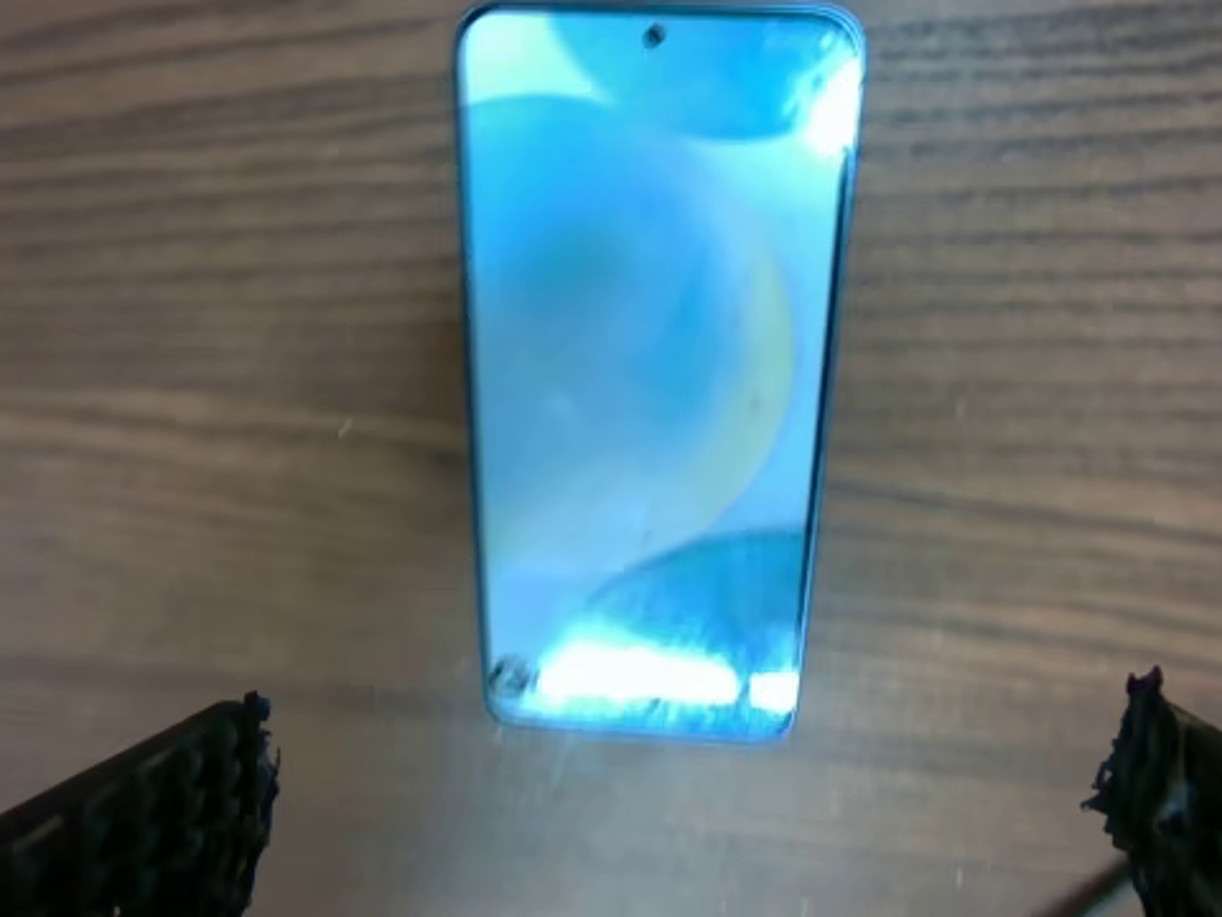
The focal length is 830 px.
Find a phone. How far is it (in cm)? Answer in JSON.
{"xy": [655, 123], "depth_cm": 15.3}
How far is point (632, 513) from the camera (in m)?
0.181
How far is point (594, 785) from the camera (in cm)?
21.8
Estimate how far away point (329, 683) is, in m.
0.212
